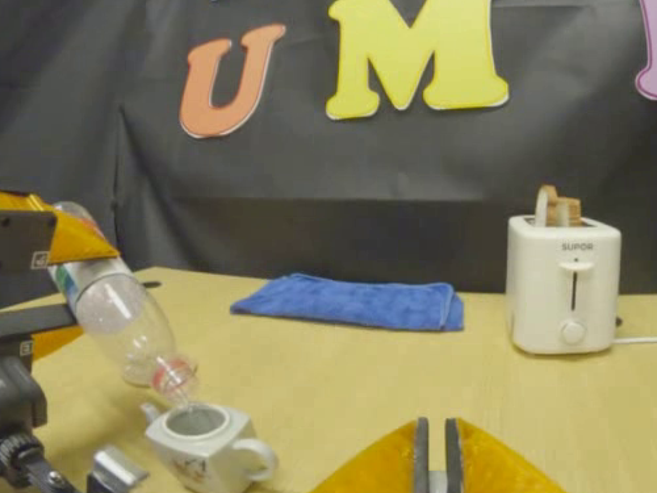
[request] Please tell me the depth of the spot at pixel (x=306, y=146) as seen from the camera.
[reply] Roughly 0.888 meters
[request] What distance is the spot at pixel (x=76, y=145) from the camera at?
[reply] Roughly 1.195 meters
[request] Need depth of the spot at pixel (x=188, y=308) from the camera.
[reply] Roughly 0.757 meters
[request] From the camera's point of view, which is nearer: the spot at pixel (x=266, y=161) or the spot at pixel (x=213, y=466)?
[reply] The spot at pixel (x=213, y=466)
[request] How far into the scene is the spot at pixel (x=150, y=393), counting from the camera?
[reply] Roughly 0.409 meters
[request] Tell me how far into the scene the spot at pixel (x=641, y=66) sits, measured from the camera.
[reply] Roughly 0.481 meters
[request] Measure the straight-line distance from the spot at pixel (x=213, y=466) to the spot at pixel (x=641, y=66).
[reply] Roughly 0.758 meters
